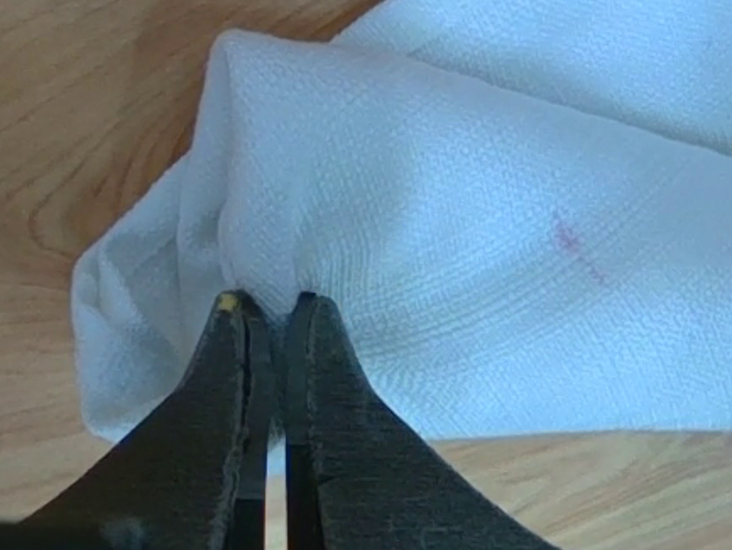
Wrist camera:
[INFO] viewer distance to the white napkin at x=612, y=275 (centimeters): 16.3
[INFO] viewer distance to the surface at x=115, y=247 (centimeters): 14.9
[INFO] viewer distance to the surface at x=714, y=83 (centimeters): 19.0
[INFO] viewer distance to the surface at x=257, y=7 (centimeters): 14.8
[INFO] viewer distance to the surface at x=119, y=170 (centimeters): 15.1
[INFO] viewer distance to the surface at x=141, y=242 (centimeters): 14.9
